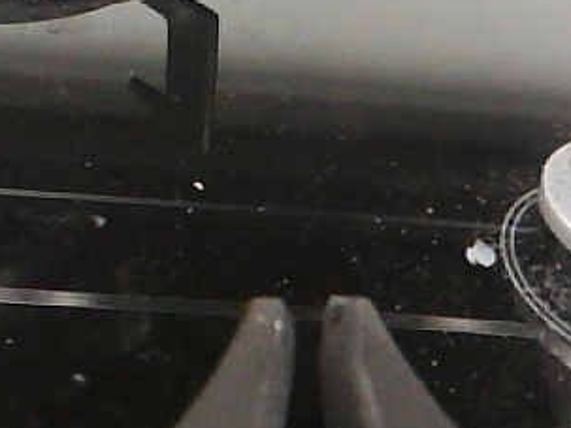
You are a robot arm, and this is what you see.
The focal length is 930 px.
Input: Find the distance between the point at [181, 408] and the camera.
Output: 16.0 centimetres
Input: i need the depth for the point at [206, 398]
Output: 9.0 centimetres
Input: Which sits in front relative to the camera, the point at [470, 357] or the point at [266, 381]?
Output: the point at [266, 381]
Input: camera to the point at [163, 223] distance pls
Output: 19.3 centimetres
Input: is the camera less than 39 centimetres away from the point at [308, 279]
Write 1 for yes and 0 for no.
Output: 1
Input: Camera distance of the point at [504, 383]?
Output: 16.8 centimetres
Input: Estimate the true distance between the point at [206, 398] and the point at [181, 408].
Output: 7.2 centimetres
